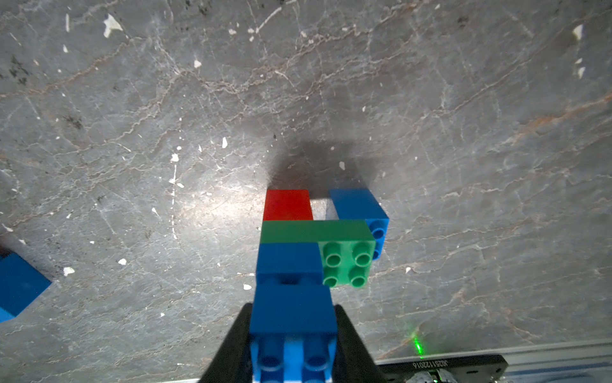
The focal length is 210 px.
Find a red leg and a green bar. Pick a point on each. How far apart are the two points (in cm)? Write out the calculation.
Red leg: at (288, 206), depth ~ 14.6 cm
Green bar: at (315, 231), depth ~ 11.8 cm
Gap in the image plane ~ 1.9 cm
Depth gap = 14.6 - 11.8 = 2.8 cm
Distance = sqrt(gap in the image plane**2 + depth gap**2) = sqrt(1.9**2 + 2.8**2) = 3.4 cm
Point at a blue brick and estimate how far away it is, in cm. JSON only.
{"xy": [292, 324], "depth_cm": 7.4}
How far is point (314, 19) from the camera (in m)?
0.120
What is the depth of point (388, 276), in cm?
21.3
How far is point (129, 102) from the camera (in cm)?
13.5
